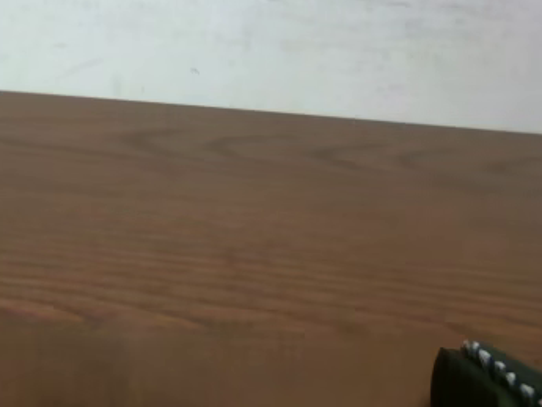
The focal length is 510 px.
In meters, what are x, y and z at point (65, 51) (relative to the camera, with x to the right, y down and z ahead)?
(-0.229, -0.170, 0.540)

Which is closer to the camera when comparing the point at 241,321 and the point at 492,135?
the point at 241,321

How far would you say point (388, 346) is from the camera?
33.8 centimetres

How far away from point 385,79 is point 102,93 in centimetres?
32.9

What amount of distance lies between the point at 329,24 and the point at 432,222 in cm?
24.5

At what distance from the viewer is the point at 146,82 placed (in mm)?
571

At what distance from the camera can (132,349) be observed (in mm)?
296

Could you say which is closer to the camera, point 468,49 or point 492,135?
point 468,49

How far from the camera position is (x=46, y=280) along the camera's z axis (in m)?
0.328

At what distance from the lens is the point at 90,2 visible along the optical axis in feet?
1.695

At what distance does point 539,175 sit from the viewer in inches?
23.15

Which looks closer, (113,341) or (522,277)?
(113,341)

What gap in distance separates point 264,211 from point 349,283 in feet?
0.331

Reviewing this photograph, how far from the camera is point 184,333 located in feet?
1.030

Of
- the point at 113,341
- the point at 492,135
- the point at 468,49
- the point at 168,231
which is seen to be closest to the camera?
the point at 113,341

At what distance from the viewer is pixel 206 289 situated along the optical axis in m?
0.349

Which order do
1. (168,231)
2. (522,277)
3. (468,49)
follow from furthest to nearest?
(468,49)
(522,277)
(168,231)

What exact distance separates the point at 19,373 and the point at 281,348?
153 millimetres

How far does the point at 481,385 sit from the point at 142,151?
0.448 metres

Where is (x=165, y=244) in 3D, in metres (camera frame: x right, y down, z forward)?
(-0.081, 0.031, 0.382)

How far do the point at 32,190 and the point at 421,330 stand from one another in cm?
31.9

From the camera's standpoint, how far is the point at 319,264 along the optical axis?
0.394 metres

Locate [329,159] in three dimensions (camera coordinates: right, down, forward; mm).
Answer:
(59, -46, 544)
